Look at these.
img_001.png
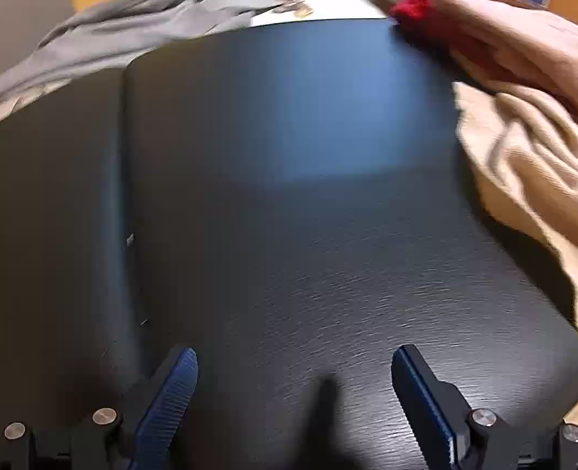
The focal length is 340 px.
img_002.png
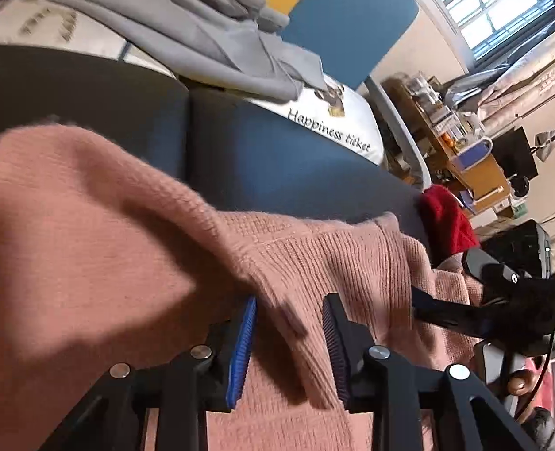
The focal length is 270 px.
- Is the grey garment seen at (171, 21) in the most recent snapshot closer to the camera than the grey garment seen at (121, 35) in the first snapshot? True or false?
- true
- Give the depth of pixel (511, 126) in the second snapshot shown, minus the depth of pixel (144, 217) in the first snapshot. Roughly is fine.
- 122 centimeters
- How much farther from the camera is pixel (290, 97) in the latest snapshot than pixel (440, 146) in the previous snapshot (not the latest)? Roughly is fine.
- 23 centimeters
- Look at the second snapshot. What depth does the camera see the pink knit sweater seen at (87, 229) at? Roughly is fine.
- 11 centimeters
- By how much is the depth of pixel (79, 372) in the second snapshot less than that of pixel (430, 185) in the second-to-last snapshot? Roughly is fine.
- 14 centimeters
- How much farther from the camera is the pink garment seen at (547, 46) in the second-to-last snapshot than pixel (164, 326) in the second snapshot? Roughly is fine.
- 14 centimeters
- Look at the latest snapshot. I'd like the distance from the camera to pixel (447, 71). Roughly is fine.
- 108 centimeters
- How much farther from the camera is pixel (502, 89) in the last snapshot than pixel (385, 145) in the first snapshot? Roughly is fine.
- 73 centimeters
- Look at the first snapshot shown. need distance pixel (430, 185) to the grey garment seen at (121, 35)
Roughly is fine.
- 72 centimeters
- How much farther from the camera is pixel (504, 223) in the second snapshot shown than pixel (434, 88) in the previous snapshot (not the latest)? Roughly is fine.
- 174 centimeters
